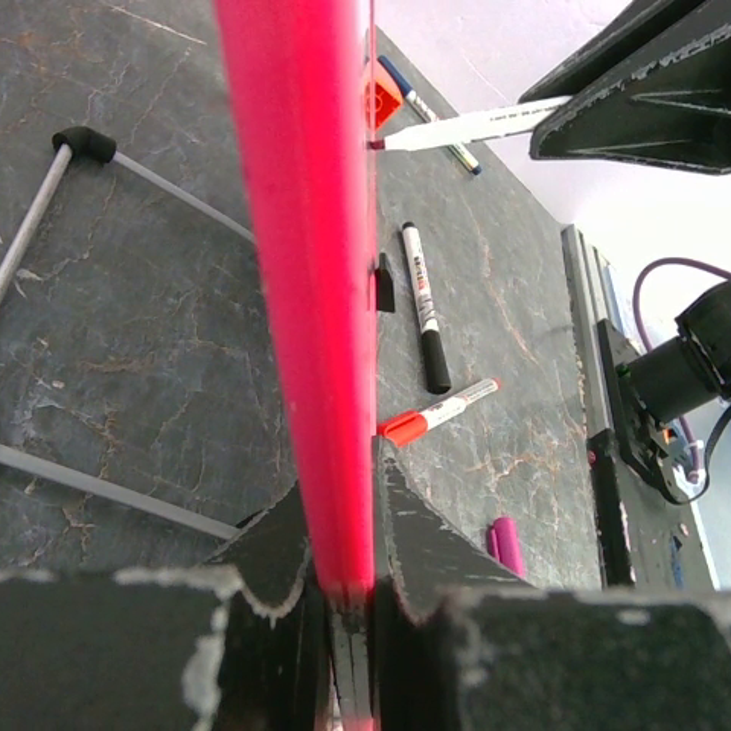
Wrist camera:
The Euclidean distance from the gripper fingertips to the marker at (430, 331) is 24.5 centimetres.
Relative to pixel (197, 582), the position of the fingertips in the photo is higher.
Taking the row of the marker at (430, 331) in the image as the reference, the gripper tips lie below it.
